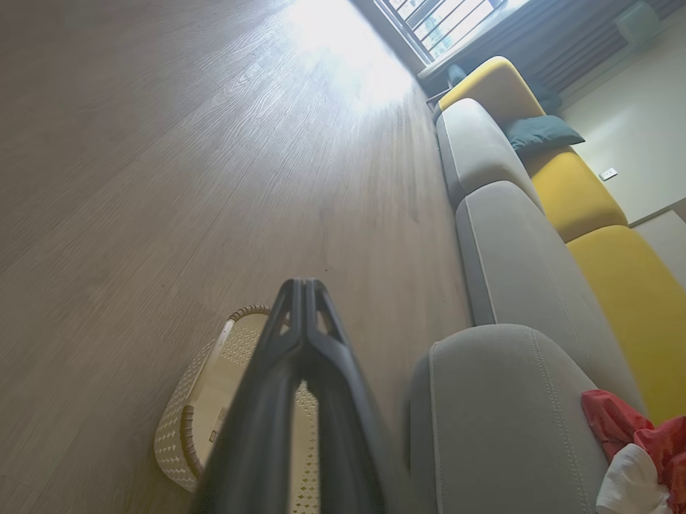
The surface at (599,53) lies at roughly 3.13m from the camera.
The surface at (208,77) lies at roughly 0.93m from the camera.
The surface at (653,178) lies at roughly 2.21m from the camera.
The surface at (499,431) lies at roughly 0.62m from the camera.
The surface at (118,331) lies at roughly 0.47m from the camera.
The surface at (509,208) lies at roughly 1.59m from the camera.
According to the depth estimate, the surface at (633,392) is 1.08m from the camera.
